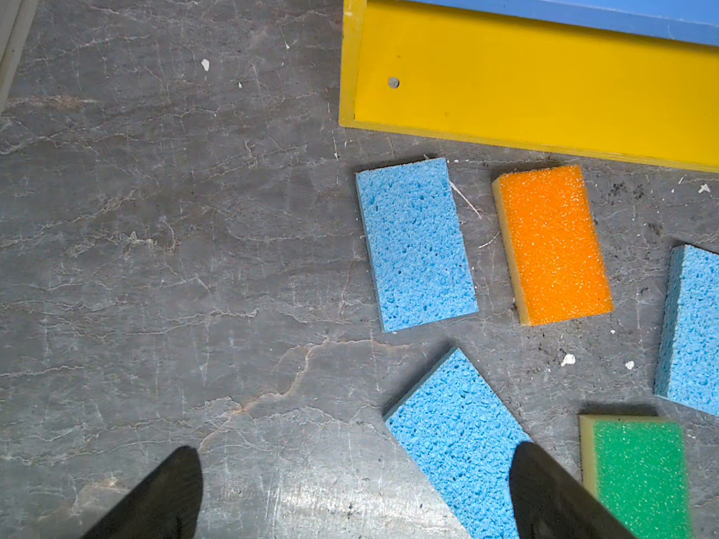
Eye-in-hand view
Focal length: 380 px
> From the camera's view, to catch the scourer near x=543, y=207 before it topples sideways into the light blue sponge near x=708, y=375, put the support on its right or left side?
right
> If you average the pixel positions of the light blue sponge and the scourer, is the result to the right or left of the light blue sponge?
left
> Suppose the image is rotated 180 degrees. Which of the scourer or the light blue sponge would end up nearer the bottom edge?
the scourer
